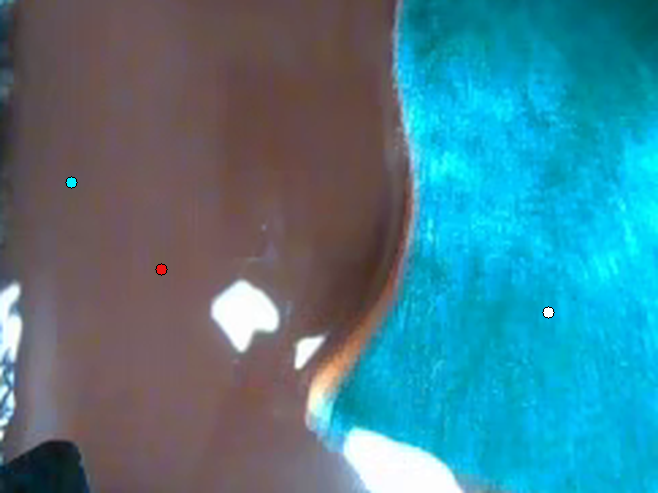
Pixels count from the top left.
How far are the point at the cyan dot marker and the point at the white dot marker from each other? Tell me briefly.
Somewhere around 92 mm.
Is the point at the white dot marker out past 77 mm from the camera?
Yes.
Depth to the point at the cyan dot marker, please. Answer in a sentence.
That's 173 mm.
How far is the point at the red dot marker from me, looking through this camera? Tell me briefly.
Around 178 mm.
